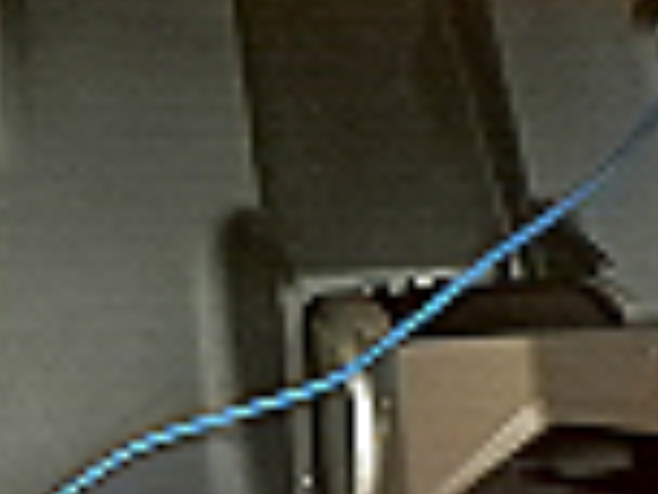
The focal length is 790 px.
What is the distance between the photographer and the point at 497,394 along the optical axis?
1.030 ft

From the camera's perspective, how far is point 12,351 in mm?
392

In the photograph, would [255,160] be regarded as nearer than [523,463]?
No

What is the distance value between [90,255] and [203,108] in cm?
10.7

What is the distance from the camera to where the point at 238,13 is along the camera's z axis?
20.28 inches

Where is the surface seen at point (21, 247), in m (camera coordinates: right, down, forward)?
(-0.160, 0.000, 0.404)

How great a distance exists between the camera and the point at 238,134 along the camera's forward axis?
0.451 metres

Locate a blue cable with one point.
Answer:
(489,255)

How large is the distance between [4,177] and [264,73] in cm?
17.7

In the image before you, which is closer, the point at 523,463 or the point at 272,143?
the point at 523,463

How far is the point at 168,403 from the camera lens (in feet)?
1.309

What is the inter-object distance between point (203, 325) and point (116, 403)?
0.058 metres

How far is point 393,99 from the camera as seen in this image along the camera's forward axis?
53.7 cm

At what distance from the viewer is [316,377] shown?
15.04 inches

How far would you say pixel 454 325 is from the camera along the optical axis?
37.0 cm

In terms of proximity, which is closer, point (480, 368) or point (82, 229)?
point (480, 368)

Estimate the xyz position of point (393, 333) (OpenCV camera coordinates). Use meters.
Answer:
(0.030, 0.040, 0.363)

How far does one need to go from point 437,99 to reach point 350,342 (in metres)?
0.239
